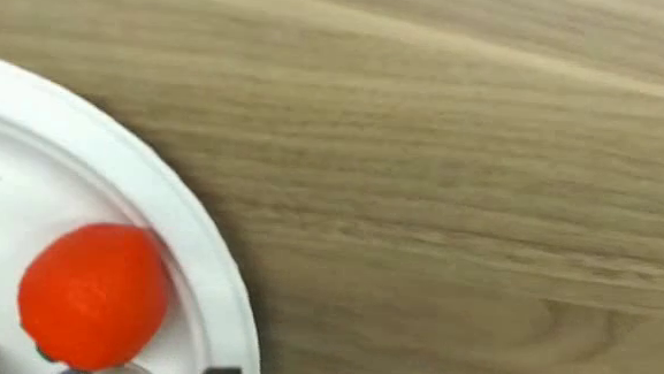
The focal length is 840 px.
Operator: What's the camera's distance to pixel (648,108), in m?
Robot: 0.284
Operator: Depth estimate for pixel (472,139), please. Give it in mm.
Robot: 281
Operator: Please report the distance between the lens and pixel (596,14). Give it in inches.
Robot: 10.8
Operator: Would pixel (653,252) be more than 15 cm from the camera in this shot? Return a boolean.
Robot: True
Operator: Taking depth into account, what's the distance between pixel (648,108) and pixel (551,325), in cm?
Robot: 8.1
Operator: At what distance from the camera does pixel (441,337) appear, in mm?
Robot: 300
